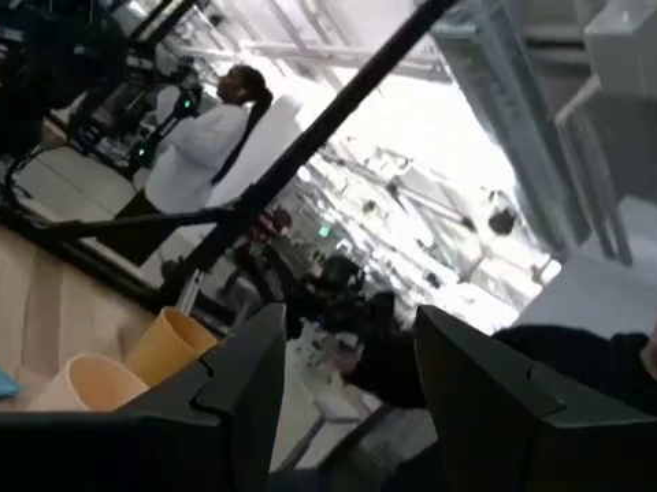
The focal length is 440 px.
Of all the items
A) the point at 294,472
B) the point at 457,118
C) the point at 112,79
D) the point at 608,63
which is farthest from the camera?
the point at 457,118

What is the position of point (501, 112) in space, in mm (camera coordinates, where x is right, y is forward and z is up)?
(983, 2540, 759)

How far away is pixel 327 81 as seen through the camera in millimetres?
4110

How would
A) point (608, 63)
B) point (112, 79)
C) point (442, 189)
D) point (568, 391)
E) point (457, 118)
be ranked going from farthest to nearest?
point (442, 189) → point (457, 118) → point (608, 63) → point (112, 79) → point (568, 391)

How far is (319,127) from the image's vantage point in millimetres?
784

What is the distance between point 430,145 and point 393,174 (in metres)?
0.570

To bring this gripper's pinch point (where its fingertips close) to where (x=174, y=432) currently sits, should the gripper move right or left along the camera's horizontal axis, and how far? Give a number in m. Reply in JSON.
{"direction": "left", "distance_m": 0.022}

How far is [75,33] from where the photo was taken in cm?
51.9

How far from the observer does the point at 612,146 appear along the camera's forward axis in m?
2.444

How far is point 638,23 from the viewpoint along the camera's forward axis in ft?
5.358

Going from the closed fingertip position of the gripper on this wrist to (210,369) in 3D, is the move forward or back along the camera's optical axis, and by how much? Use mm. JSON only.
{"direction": "back", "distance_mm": 40}

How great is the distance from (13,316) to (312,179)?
3947mm

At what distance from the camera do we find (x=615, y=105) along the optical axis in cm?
224.3

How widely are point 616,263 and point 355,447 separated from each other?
77.71 inches

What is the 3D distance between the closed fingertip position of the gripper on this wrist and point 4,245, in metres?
0.662

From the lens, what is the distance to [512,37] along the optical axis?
228.0cm

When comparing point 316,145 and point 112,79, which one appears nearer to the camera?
point 112,79

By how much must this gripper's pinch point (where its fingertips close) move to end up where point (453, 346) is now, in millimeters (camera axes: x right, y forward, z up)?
(16, -26, 1)

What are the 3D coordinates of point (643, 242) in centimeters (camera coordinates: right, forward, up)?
(181.1, 256.6, 2.0)

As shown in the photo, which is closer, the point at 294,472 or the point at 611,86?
the point at 294,472

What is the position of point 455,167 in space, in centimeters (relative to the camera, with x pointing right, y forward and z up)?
(105.3, 372.6, 65.6)

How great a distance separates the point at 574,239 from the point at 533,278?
0.716 meters

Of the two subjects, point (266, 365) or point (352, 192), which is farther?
point (352, 192)

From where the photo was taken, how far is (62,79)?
1.736 ft

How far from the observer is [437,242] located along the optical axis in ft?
13.201

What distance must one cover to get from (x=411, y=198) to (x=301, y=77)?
60.76 inches

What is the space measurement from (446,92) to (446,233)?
1.276 meters
